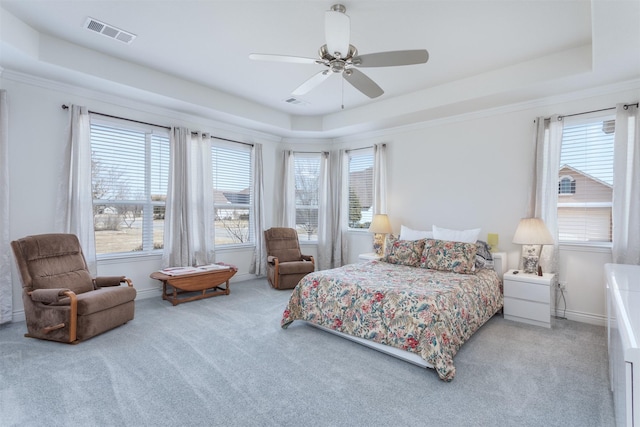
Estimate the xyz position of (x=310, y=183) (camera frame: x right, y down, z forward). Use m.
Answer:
(-0.19, -0.59, 6.34)

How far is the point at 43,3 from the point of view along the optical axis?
268 cm

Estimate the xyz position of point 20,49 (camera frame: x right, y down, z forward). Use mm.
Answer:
(-2745, -1503, 2959)

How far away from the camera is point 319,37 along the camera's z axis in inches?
122

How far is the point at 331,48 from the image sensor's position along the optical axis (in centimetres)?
244

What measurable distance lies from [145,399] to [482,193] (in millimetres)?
4395

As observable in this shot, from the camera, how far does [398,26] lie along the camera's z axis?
2.90 m

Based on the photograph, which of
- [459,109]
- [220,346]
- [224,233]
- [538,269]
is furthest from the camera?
[224,233]

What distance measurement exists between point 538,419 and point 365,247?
13.0 feet

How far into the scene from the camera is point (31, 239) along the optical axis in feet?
10.4

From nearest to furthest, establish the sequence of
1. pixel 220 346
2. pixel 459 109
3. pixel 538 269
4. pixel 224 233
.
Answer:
1. pixel 220 346
2. pixel 538 269
3. pixel 459 109
4. pixel 224 233

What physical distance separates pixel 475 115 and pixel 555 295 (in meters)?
2.52

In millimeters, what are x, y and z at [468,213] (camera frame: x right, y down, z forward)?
(2119, 0, 4605)

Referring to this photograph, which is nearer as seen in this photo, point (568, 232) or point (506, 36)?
point (506, 36)

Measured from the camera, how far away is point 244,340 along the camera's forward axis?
3078mm

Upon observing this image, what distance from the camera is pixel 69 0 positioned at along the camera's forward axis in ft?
8.67

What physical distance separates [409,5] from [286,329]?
10.4 feet

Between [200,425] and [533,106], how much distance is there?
4.76 m

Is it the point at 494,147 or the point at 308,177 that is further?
the point at 308,177

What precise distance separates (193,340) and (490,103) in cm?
443

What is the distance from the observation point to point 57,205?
146 inches

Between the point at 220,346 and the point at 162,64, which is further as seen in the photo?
the point at 162,64

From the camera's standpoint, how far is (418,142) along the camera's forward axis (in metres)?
5.14
